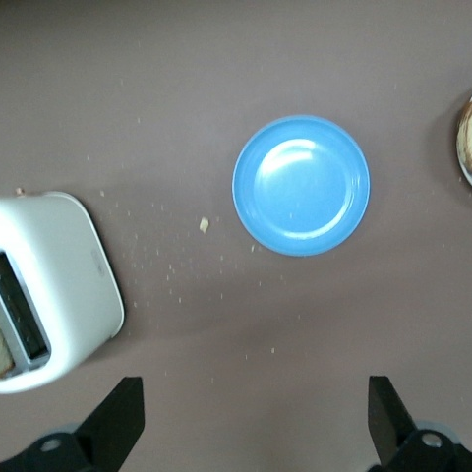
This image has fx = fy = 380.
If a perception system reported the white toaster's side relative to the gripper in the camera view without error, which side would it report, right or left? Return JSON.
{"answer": "left"}

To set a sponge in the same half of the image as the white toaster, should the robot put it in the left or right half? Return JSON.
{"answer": "left"}

